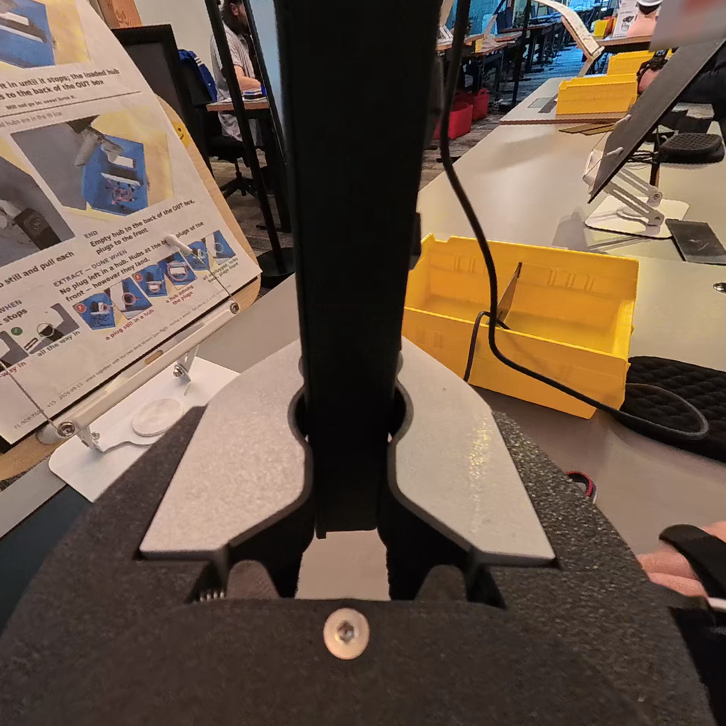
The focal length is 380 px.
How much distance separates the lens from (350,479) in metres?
0.104

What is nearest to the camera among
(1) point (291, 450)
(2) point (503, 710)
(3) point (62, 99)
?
(2) point (503, 710)

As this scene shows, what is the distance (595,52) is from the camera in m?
1.695

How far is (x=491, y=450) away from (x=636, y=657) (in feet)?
0.127

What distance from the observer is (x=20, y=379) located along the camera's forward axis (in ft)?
0.921

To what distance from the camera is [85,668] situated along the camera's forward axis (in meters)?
0.045

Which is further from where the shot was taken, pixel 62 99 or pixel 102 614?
pixel 62 99

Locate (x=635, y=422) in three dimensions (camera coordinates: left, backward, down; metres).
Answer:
(-0.281, -0.401, 0.063)

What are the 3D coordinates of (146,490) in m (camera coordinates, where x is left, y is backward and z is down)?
(0.041, -0.071, 0.025)

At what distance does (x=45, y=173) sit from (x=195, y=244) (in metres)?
0.128

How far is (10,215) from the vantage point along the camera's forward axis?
28.1cm

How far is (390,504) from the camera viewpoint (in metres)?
0.072

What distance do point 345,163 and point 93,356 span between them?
348 mm

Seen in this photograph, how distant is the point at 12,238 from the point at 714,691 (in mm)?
528

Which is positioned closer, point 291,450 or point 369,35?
point 369,35

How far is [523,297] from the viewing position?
0.582 meters

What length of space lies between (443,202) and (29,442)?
3.491 feet

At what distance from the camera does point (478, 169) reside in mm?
1288

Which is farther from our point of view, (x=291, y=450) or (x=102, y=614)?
(x=291, y=450)

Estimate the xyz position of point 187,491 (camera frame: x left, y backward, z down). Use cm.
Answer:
(3.4, -7.1, 2.5)

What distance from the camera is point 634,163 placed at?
3.858 ft

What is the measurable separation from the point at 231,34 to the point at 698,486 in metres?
3.640

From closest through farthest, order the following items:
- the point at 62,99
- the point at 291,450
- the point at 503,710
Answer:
1. the point at 503,710
2. the point at 291,450
3. the point at 62,99
